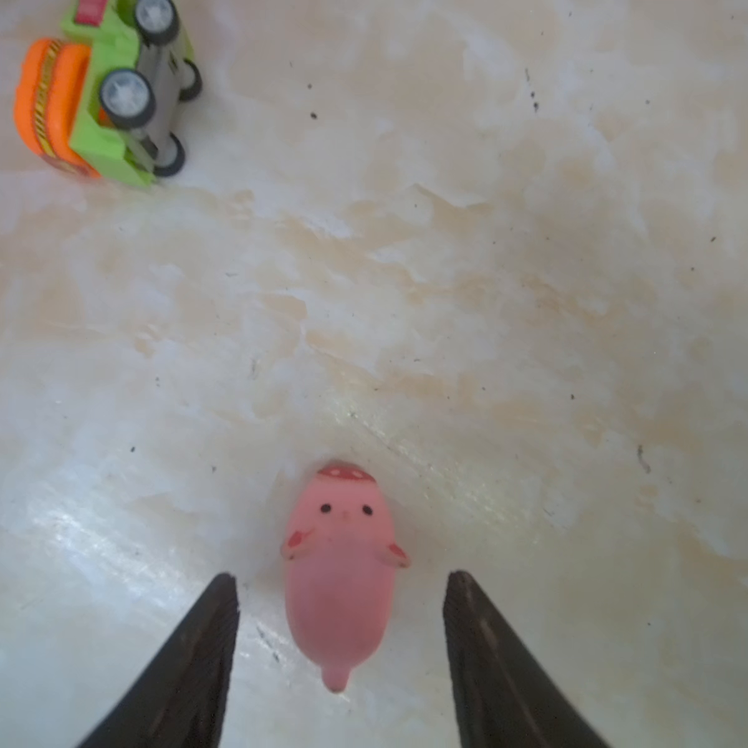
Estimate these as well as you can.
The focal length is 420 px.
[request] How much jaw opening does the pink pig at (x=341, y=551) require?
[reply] 3.0 cm.
